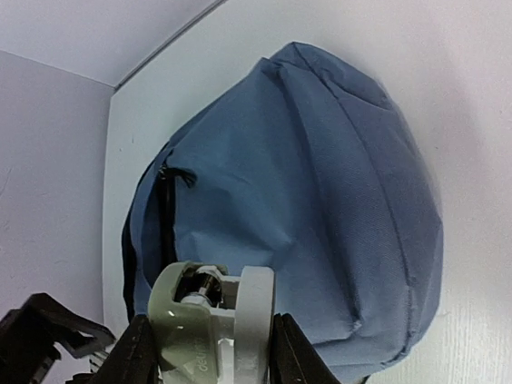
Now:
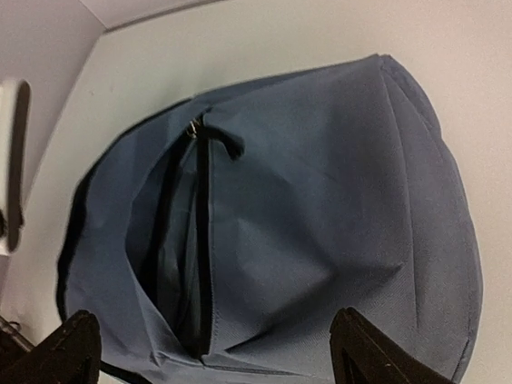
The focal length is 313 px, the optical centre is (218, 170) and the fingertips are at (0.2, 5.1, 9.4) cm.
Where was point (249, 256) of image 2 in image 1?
[205, 256]
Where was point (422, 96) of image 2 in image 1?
[341, 65]
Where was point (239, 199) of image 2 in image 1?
[193, 216]
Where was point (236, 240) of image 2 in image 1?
[194, 248]
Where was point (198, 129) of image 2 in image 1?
[165, 171]
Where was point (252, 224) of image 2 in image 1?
[202, 232]
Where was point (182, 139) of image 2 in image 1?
[158, 182]
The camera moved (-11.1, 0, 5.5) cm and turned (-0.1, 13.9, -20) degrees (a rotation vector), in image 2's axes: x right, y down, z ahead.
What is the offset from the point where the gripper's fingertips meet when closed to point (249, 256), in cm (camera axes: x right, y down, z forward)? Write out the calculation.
Same point in image 1: (205, 256)
Lens distortion: small
With the camera's turn undone = (205, 256) rotated by (0.1, -13.9, 20) degrees = (97, 236)
Shift in x = 97 − 249 = -152 px
Pixels from centre = 97 − 218 = -121 px
Depth = (focal length × move right − pixels from centre × move ahead) ÷ shift = (313 × (-11.1) − (-121) × 5.5) ÷ (-152) = (-3474.3 − (-665.5)) ÷ (-152) = -2808.8 ÷ (-152) = 18.5 cm
Right of the camera = (x − centre x) × depth ÷ focal length = (249 − 218) × 18.5 ÷ 313 = 1.8 cm
Down from the camera = (y − centre y) × depth ÷ focal length = (256 − 170) × 18.5 ÷ 313 = 5.1 cm
From the fingertips = (right, down, depth) − fingertips = (1.8, 5.1, 18.5) − (0.2, 5.1, 9.4) = (1.6, 0.0, 9.1) cm
Would the fingertips close on that exact spot? no
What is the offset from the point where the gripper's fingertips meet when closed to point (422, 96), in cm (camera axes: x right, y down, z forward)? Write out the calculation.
Same point in image 1: (341, 65)
Lens distortion: too large to triangulate
Estimated depth ≈ 23.7 cm
Right of the camera ≈ 18.4 cm
Down from the camera ≈ -6.7 cm
From the fingertips = (right, down, depth) − fingertips = (18.4, -6.7, 23.7) − (0.2, 5.1, 9.4) = (18.2, -11.8, 14.3) cm
Would the fingertips close on that exact spot? no
